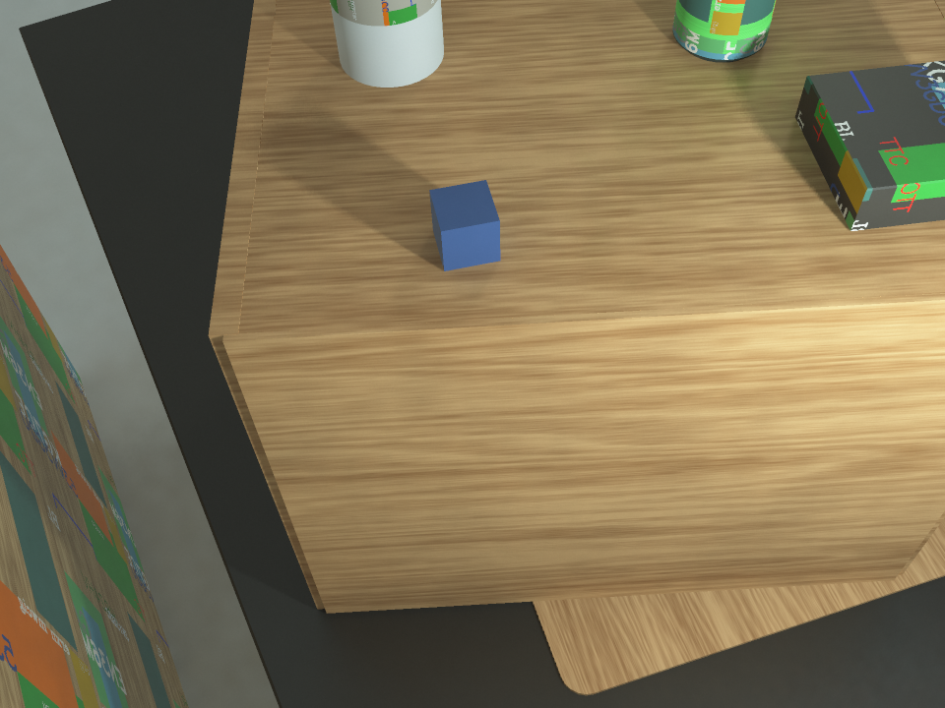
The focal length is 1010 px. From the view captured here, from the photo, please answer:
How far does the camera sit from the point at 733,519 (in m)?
0.628

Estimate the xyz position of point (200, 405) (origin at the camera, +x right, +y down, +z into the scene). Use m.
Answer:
(-0.223, 0.042, 0.829)

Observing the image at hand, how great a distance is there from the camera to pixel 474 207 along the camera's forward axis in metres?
0.466

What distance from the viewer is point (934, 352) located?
1.618 feet

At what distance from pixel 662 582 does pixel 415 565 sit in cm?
17.5

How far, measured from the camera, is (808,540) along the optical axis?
657 millimetres

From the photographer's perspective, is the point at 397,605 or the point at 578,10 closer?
the point at 578,10

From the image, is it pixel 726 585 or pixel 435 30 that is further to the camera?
pixel 726 585

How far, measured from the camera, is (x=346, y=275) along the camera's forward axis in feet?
1.576

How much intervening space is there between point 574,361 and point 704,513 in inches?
7.45

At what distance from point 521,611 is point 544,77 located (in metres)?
0.369

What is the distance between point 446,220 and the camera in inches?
18.18

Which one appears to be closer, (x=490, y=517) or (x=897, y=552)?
(x=490, y=517)

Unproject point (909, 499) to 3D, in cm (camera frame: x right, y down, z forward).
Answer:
(26.6, 8.9, 61.7)

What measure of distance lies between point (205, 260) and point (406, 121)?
1.427 ft

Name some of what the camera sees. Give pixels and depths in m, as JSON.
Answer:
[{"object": "cube", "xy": [466, 225], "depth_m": 0.460}]

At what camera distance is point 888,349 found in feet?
1.605

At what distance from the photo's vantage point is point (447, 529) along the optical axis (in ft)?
2.034
